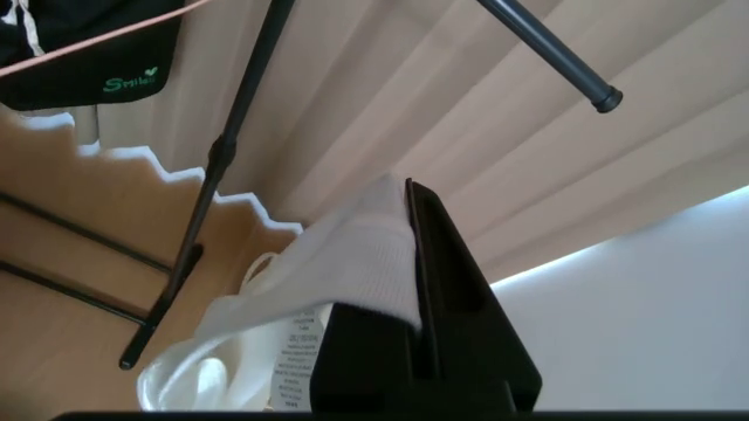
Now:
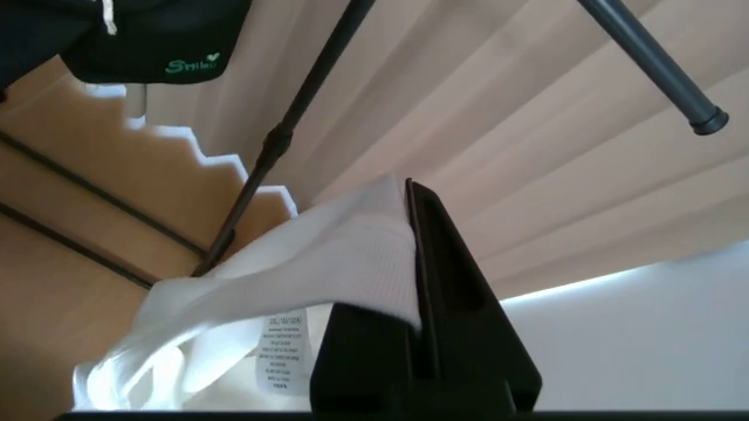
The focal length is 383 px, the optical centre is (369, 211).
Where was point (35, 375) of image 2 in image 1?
out of view
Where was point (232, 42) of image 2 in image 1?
[169, 56]
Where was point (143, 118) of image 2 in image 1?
[97, 143]
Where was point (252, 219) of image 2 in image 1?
[220, 230]
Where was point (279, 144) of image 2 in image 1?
[224, 154]
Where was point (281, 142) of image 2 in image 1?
[225, 152]
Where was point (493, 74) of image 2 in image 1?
[436, 67]
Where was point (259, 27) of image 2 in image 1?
[202, 39]
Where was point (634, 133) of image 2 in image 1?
[575, 113]
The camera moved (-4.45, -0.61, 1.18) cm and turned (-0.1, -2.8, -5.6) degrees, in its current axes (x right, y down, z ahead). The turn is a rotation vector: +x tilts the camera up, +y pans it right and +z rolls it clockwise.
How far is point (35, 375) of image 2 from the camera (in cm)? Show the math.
In image 1: out of view, so can't triangulate
Depth by eye ≈ 88.2 cm
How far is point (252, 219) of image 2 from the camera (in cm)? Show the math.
In image 1: (220, 230)
Lens distortion: small
Corrected for the turn = (220, 230) rotated by (0.1, 2.8, 5.6) degrees = (240, 216)
Disparity in x = 240 - 252 = -12 px
Pixels from centre = 240 - 369 = -129 px
Depth = (focal length * move right - pixels from centre * move ahead) / disparity = (383 * (-4.45) - (-129) * 1.18) / (-12) = (-1704.35 - (-152.22)) / (-12) = -1552.13 / (-12) = 129.3 cm
